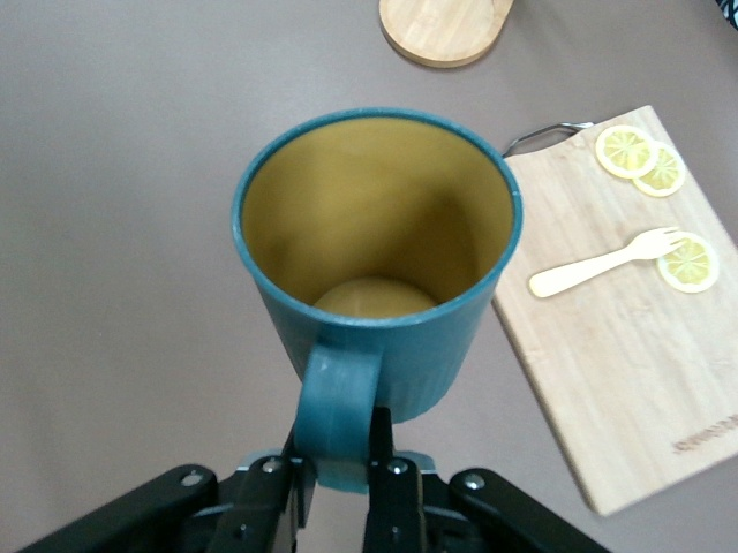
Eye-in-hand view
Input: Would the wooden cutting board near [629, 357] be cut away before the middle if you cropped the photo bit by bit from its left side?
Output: no
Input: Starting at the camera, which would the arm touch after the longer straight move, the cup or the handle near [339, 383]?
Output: the cup
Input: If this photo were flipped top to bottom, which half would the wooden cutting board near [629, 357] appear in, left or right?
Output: right
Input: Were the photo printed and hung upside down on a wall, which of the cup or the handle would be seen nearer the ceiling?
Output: the handle
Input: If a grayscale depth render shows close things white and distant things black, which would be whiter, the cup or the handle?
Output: the handle
